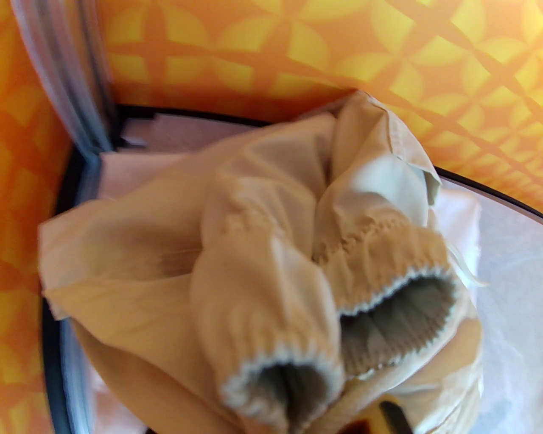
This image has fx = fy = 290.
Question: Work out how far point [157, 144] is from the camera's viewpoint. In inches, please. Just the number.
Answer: 7.9

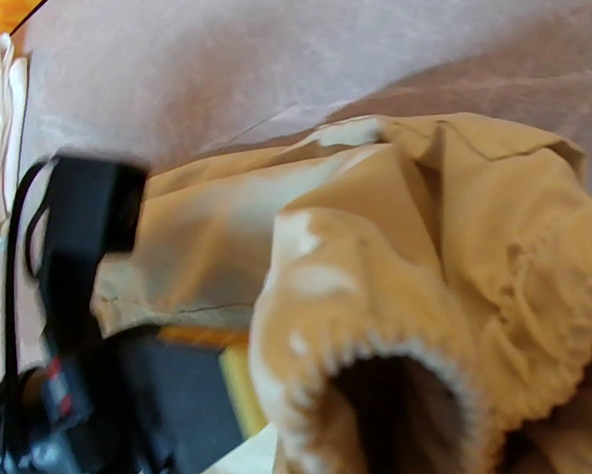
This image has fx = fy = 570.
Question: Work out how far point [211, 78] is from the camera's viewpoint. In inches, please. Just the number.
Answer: 13.2

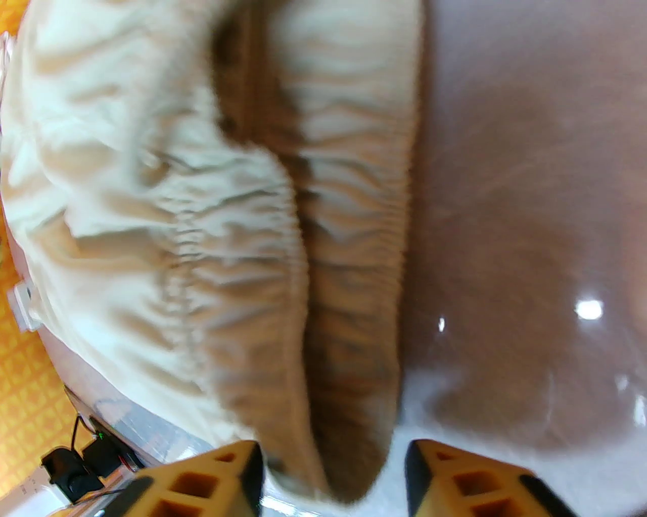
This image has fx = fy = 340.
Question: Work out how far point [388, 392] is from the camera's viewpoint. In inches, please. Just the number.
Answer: 3.6

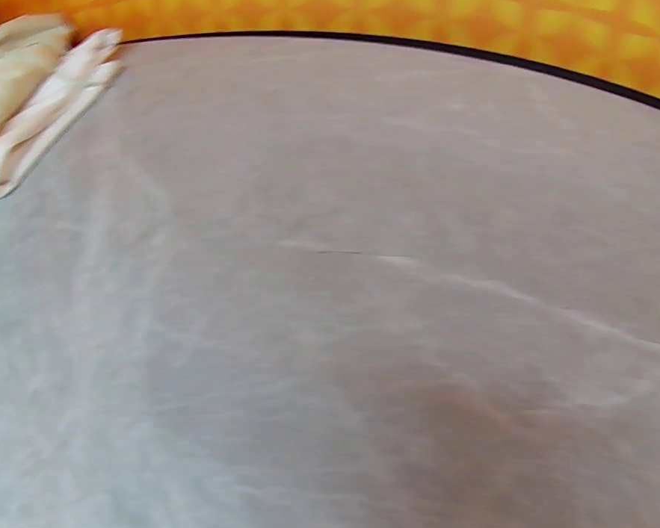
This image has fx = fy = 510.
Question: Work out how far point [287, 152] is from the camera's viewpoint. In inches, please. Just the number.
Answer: 13.3

